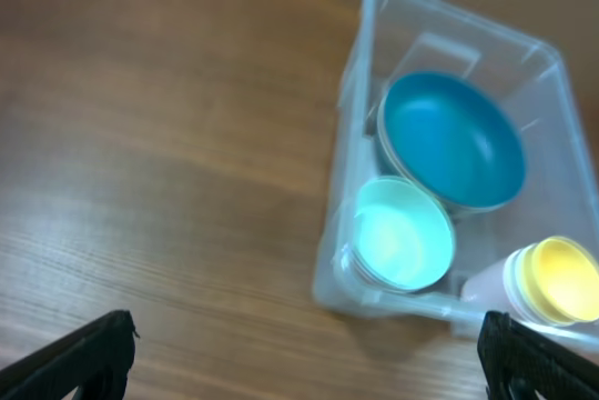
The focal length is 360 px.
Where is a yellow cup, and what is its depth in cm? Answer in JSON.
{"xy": [564, 279], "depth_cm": 32.1}
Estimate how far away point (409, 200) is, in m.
0.403
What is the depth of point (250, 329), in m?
0.349
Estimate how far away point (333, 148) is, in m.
0.473
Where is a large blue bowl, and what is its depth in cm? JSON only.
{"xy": [449, 142], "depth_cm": 49.2}
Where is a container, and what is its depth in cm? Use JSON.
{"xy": [420, 35], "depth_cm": 47.4}
